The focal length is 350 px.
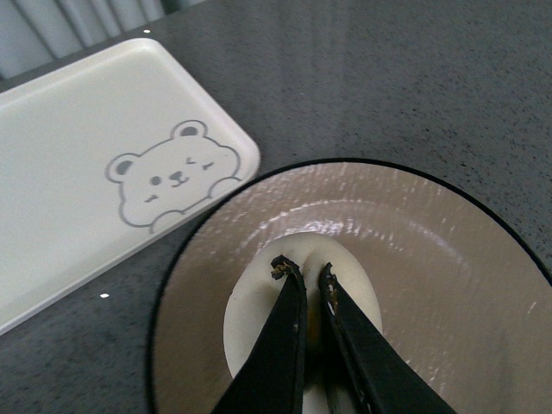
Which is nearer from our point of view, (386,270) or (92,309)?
(386,270)

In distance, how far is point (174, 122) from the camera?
350 millimetres

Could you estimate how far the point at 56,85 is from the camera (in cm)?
39.9

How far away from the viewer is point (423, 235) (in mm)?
217

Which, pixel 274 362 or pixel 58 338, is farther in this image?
pixel 58 338

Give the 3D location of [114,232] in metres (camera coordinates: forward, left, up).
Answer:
(0.278, 0.131, -0.016)

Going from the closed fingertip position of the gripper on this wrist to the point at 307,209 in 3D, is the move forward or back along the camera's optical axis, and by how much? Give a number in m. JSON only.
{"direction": "forward", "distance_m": 0.130}

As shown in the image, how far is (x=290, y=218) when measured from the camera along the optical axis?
23.0cm

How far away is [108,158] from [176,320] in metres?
0.21

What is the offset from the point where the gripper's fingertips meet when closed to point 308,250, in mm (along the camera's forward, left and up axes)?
(1, -1, 10)

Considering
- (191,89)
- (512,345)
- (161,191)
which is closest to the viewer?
(512,345)

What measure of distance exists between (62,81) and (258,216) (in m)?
0.34

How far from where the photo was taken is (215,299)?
207 millimetres

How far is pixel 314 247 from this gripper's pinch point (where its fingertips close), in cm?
1.1

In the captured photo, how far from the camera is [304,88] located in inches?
13.96

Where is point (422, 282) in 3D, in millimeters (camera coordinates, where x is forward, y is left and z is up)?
(210, -90, -43)

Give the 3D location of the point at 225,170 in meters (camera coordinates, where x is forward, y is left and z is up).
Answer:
(0.305, 0.044, 0.037)

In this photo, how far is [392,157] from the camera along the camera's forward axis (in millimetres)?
295

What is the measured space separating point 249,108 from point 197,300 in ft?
0.70

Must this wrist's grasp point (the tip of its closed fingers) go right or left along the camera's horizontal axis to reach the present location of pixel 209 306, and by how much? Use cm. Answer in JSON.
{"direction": "left", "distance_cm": 4.8}

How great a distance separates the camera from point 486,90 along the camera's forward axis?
33.1 cm

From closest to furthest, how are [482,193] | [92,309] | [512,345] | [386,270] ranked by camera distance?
[512,345]
[386,270]
[92,309]
[482,193]

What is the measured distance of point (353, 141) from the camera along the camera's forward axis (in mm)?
308

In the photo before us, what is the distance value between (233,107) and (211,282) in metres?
0.21

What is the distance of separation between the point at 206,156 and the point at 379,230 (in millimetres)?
173

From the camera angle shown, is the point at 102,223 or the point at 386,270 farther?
the point at 102,223

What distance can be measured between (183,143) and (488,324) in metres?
0.28
